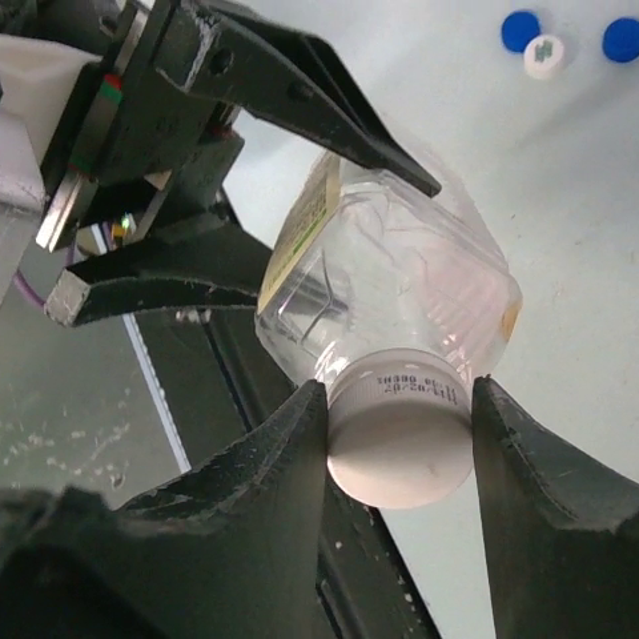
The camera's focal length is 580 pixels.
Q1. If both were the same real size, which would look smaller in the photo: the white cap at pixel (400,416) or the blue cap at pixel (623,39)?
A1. The blue cap

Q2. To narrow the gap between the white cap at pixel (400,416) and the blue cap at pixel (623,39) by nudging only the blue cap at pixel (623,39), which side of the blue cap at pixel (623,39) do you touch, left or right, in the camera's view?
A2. Right

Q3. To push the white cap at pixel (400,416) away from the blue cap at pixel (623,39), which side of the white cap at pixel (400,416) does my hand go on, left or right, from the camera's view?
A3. Right

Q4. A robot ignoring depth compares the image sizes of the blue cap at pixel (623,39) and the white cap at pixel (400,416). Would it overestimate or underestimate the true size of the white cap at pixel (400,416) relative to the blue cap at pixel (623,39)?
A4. Overestimate

